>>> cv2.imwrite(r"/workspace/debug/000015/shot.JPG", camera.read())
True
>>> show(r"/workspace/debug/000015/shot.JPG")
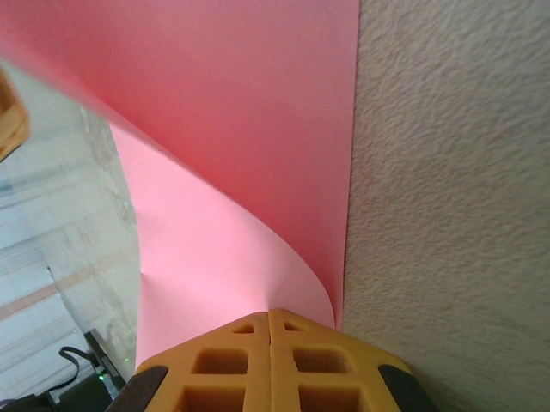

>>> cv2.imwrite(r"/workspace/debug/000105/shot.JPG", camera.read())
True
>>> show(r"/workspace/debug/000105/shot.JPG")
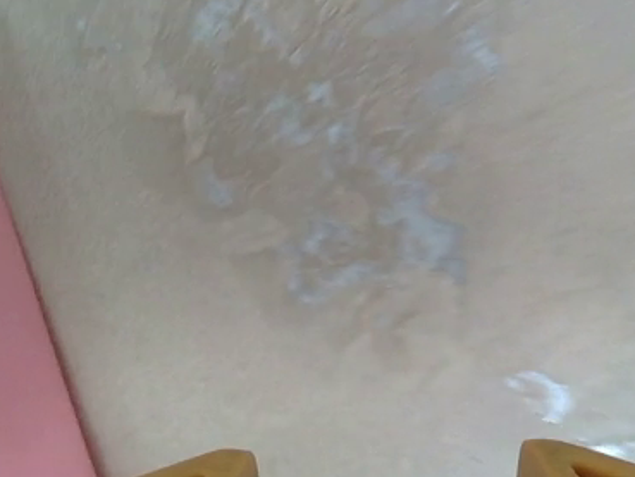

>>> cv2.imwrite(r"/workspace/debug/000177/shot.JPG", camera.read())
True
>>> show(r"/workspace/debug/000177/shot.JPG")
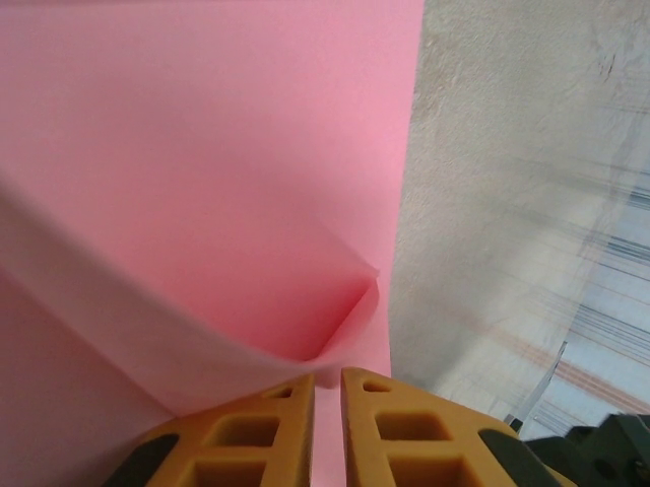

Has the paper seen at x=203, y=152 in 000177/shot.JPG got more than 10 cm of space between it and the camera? no
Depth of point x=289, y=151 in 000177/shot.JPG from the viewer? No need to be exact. Approximately 7 cm.
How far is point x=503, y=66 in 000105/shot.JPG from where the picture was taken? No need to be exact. I'd estimate 15 cm.
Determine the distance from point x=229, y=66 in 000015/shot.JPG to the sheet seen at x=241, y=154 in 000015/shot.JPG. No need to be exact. I get 2 cm.
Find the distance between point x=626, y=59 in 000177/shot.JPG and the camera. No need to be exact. Close to 21 cm.
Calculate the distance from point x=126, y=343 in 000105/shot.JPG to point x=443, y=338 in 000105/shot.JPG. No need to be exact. roughly 8 cm
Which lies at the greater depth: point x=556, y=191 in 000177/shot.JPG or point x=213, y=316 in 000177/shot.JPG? Point x=556, y=191 in 000177/shot.JPG is further away.
